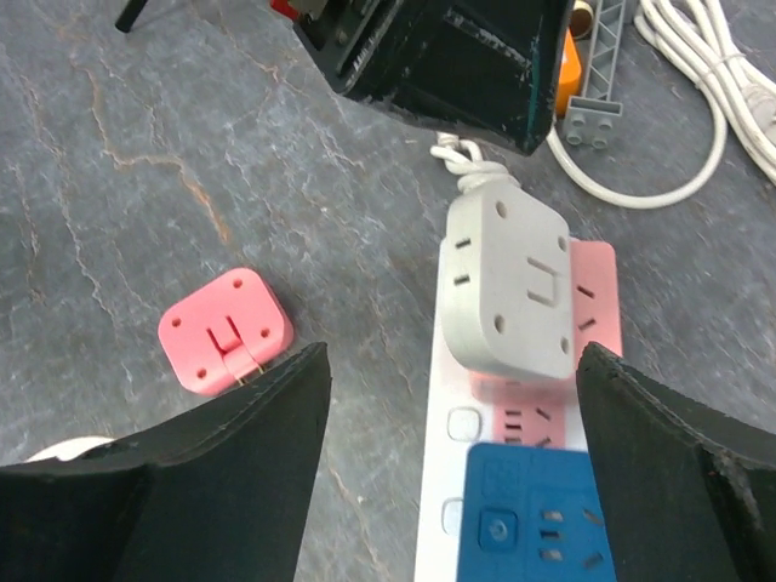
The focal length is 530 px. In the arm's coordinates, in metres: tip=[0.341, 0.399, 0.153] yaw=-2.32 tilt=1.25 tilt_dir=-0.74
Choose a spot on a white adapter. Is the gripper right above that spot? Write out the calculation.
White adapter: at (502, 285)
Going straight down, the gripper lands at: (456, 365)
Gap right in the picture ≈ 0.015 m
Gap up in the picture ≈ 0.025 m
Picture right, in the arm's axes = (cos(yaw), sin(yaw)) = (cos(-2.32), sin(-2.32)) = (-0.681, -0.732)
Picture up, in the arm's axes = (-sin(yaw), cos(yaw)) = (0.732, -0.681)
Move = gap right × picture right + gap up × picture up = 0.015 × (-0.681, -0.732) + 0.025 × (0.732, -0.681) = (0.008, -0.028) m
Target = tip + move = (0.341, 0.399) + (0.008, -0.028) = (0.349, 0.371) m
Length of the move = √(0.008² + (-0.028)²) = 0.029 m
Lined up (within 0.02 m)? 0.029 ≥ 0.02, so no
